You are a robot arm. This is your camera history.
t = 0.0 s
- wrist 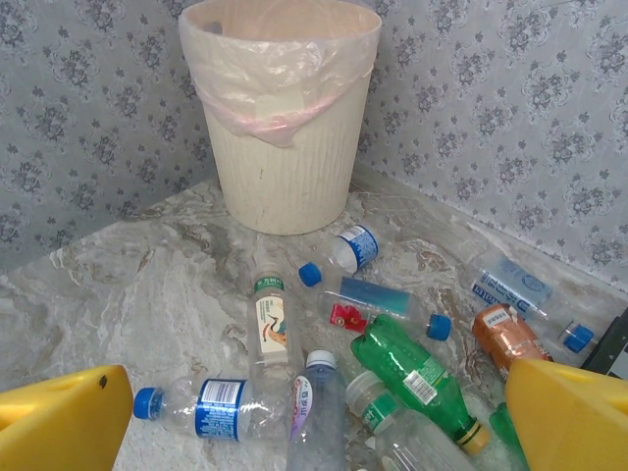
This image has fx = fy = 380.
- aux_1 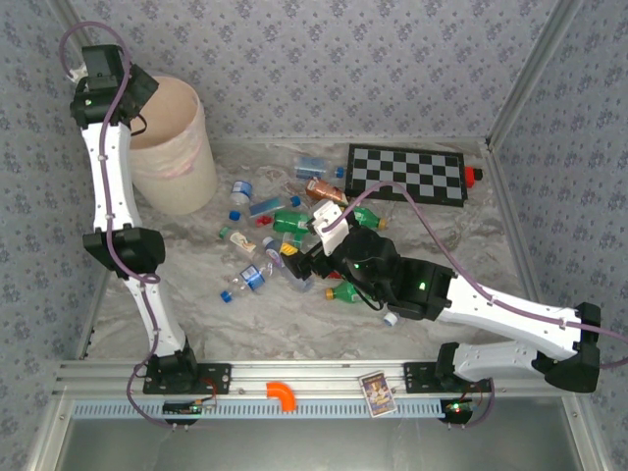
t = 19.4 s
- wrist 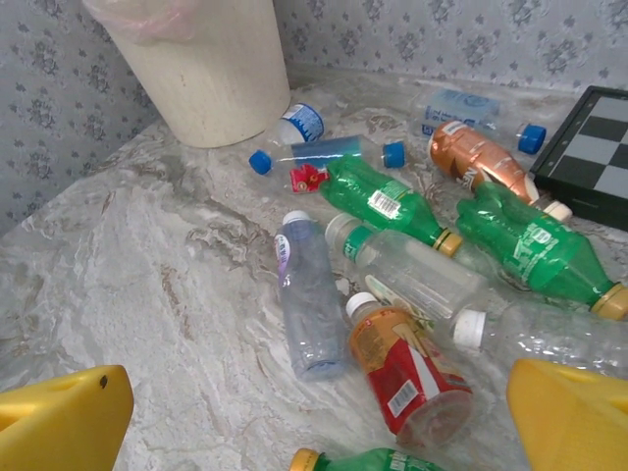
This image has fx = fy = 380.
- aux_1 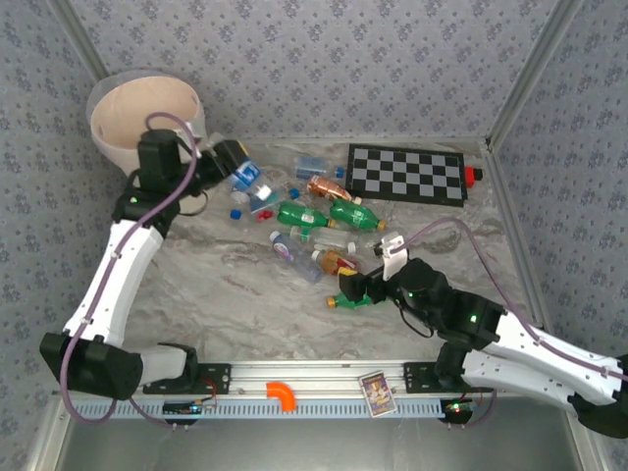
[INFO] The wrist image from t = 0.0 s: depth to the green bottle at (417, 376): 38.7 cm.
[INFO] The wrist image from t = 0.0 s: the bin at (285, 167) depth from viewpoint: 52.9 cm.
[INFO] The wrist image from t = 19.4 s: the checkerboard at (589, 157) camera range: 39.1 cm.
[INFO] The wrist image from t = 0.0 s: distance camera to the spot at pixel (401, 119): 71.6 cm.
